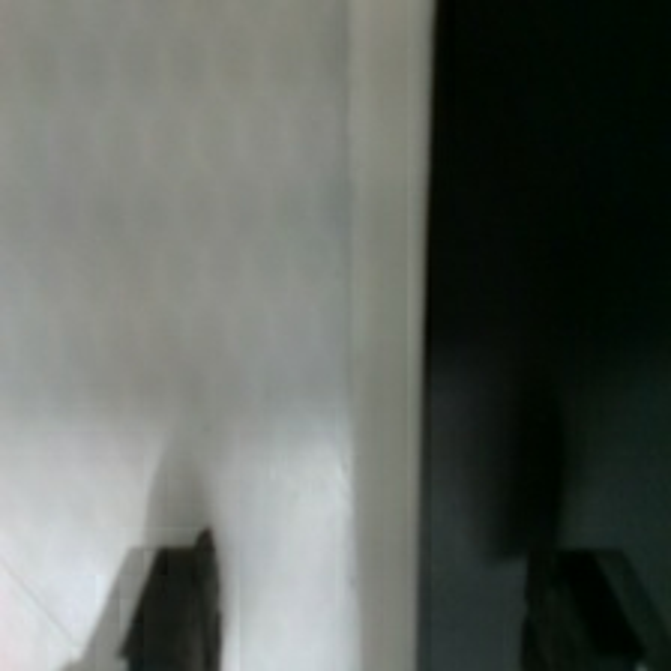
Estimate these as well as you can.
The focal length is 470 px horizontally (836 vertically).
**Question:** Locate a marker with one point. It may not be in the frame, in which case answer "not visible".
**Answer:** not visible

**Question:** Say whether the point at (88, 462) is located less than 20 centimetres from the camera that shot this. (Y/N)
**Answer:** Y

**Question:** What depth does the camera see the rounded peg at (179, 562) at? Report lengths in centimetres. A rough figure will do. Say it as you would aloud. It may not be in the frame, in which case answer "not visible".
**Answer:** not visible

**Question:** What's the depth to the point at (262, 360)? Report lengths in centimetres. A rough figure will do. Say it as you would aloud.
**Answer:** Eight centimetres

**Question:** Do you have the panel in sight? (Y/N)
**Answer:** Y

